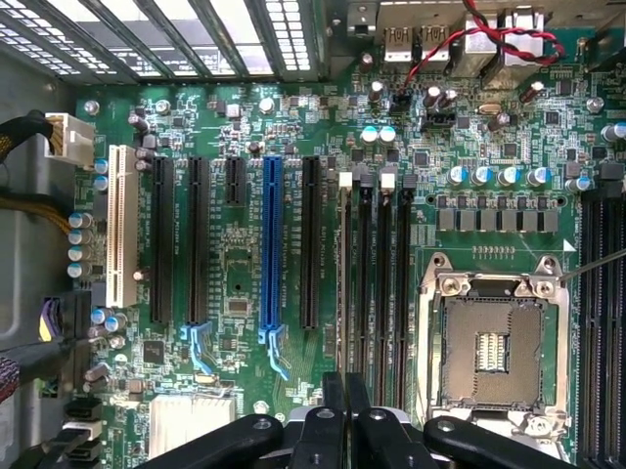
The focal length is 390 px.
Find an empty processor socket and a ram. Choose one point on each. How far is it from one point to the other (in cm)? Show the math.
Empty processor socket: pixel (490, 351), depth ≈ 20.0 cm
Ram: pixel (344, 284), depth ≈ 20.5 cm
Offset across the image ≈ 8.3 cm
Depth offset = 20.5 − 20.0 = 0.5 cm
Distance = √(offset across the image² + depth offset²) = √(8.3² + 0.5²) = 8.3 cm
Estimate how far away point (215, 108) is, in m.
0.212
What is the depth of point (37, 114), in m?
0.197
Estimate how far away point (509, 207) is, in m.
0.200
